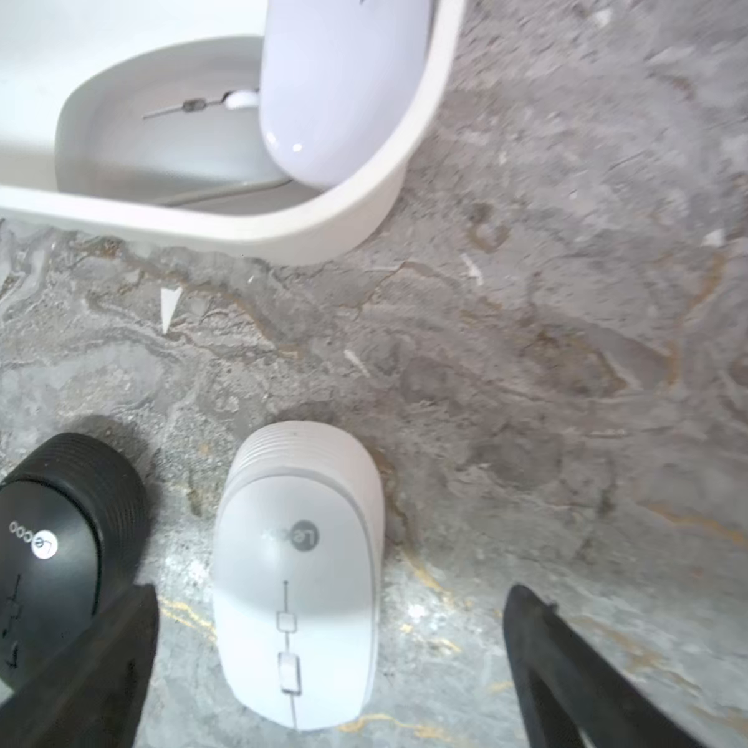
With respect to the fingers, the white ridge-backed plastic mouse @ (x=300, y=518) is located on the left.
The estimated depth of the white ridge-backed plastic mouse from the camera is 136 mm.
